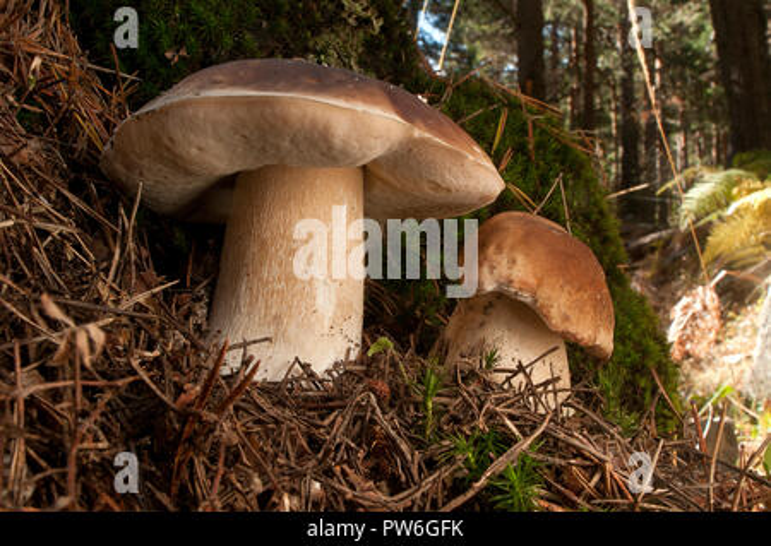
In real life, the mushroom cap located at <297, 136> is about 13 cm long.
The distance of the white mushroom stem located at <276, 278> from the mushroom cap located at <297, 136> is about 7 cm.
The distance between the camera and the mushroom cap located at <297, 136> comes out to 24 cm.
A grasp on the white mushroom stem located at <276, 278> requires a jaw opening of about 6 cm.
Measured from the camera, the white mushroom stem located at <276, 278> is 28 cm away.
